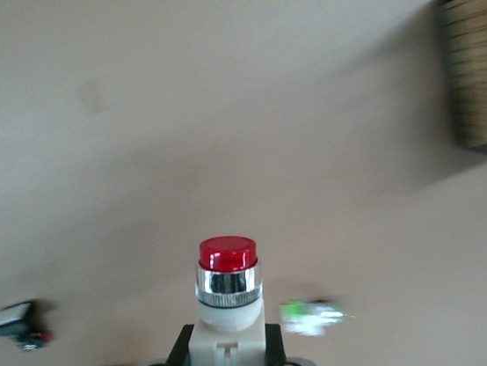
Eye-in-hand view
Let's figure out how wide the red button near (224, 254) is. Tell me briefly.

Looks like 2.4 centimeters.

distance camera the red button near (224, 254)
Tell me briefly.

The red button near (224, 254) sits about 14.5 centimeters away.

